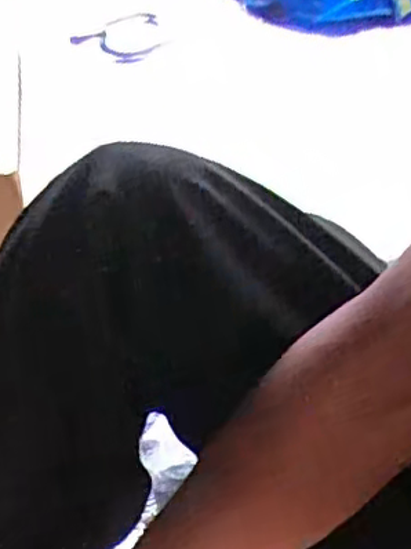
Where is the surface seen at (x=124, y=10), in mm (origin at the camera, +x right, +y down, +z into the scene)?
(-127, -414, 1271)

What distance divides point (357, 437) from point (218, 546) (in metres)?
0.09

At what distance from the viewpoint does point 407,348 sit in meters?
0.35

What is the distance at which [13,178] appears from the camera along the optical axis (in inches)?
29.40

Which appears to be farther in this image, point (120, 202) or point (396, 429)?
point (120, 202)

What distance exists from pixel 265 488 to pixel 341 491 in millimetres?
38

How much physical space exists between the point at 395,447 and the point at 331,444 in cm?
3.1

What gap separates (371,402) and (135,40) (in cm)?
92.9

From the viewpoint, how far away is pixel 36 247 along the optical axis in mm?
438

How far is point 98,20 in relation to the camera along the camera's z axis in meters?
1.24

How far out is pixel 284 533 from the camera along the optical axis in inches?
15.06

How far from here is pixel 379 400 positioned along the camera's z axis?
361mm

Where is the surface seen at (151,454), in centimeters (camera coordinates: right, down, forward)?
(-4.2, 13.9, 60.6)

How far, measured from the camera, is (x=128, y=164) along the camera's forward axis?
16.85 inches

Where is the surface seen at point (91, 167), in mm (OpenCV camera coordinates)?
(-62, -58, 438)

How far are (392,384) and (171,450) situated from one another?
290 mm

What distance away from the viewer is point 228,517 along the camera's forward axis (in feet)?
1.24

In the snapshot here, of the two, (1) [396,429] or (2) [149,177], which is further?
(2) [149,177]

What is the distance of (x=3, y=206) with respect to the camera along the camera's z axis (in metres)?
0.78

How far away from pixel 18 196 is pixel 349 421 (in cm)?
49.3
